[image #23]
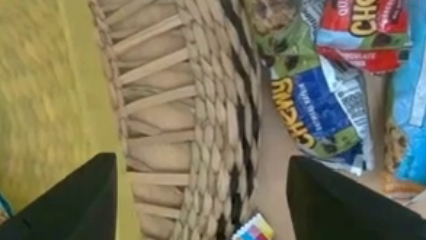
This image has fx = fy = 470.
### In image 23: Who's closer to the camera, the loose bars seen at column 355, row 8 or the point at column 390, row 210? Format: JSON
{"answer": "point at column 390, row 210"}

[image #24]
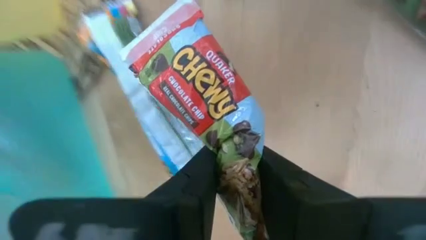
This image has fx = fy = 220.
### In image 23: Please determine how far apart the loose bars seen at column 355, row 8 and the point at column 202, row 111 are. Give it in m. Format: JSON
{"answer_m": 0.076}

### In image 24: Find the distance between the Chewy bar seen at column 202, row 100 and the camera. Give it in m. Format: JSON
{"answer_m": 0.088}

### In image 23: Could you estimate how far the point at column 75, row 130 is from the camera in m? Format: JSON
{"answer_m": 0.212}

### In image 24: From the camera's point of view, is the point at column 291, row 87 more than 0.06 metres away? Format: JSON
{"answer": true}

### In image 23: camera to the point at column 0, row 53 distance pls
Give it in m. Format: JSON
{"answer_m": 0.200}

